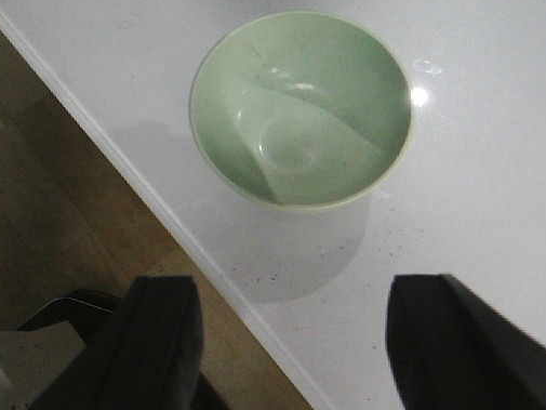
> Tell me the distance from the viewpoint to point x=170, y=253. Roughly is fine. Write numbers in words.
one hundred eleven centimetres
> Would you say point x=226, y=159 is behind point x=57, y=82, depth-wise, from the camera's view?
nope
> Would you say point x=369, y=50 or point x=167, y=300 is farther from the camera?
point x=369, y=50
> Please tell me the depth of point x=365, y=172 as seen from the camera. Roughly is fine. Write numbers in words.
thirty-two centimetres
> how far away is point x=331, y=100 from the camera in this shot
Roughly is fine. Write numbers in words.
thirty-six centimetres
